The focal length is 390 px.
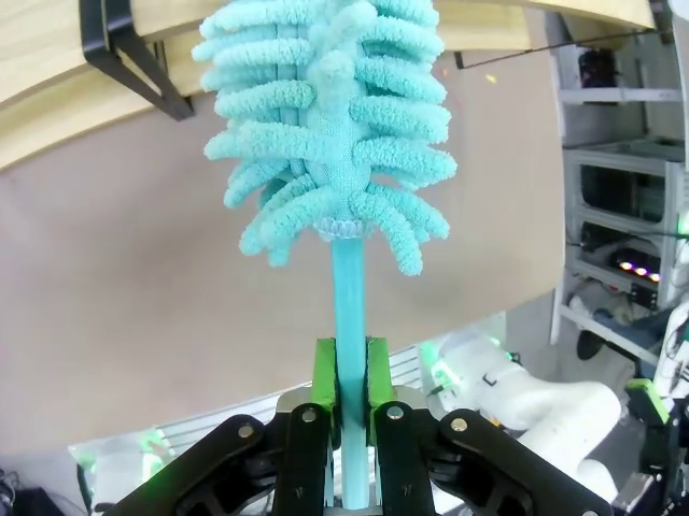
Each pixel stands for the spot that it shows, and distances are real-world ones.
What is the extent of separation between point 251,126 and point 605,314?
2604 millimetres

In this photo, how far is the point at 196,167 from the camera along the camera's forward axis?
46.4 cm

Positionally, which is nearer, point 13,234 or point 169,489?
point 169,489

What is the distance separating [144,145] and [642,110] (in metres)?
2.570

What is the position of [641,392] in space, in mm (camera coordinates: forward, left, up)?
(193, -191, -84)

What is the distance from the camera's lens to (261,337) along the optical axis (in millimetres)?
559

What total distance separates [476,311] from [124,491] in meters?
0.742

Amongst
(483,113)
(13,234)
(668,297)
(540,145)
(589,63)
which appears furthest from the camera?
(589,63)

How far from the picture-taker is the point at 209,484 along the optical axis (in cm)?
8.3

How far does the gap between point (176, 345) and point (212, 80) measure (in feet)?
1.649

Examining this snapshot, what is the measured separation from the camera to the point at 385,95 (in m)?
0.093

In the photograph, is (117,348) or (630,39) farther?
(630,39)

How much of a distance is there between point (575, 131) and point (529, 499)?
2.039 m

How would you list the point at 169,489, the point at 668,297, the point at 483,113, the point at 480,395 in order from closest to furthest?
1. the point at 169,489
2. the point at 483,113
3. the point at 480,395
4. the point at 668,297

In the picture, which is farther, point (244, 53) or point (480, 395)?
point (480, 395)

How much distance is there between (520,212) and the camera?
0.635m

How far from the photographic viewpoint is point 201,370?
0.546 meters

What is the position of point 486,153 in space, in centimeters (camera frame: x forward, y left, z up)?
(58.1, -22.2, 17.8)

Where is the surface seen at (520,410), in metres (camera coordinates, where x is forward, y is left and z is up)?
(0.636, -0.319, -0.268)

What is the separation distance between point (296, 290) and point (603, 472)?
24.88 inches

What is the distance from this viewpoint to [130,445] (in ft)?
2.213

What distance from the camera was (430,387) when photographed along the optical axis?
0.851m

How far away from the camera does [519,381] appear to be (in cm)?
67.3
